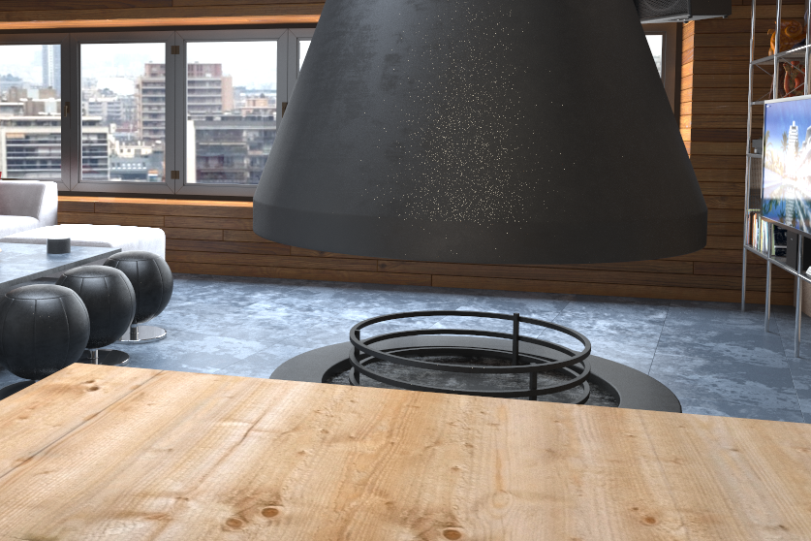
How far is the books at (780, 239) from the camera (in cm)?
493.5
